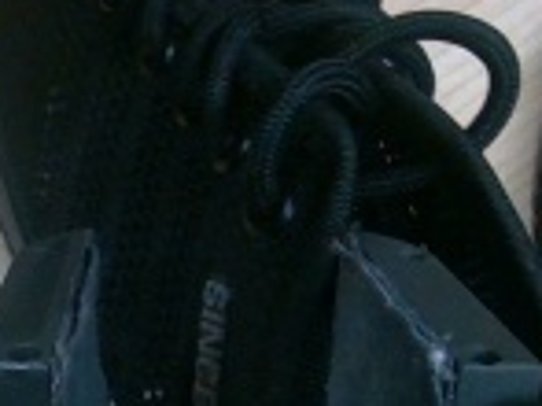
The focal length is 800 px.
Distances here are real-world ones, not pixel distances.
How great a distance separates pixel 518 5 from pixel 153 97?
0.166 m

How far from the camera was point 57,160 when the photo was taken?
169 millimetres

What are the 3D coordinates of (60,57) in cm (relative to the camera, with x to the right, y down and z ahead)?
(-4.6, -3.2, 17.4)

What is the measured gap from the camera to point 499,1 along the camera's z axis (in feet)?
0.908

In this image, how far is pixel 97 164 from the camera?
16.1 centimetres

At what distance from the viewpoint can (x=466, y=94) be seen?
0.862 feet

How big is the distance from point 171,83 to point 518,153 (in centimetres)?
14.6

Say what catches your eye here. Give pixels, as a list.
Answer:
- black shoe (193, 201)

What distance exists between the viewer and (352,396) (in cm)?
9.9

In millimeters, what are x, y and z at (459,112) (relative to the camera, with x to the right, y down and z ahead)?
(56, -27, 260)

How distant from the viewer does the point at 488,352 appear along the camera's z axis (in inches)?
3.15

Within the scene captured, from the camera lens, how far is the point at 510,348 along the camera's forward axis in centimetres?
8.1

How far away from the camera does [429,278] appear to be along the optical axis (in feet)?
0.313
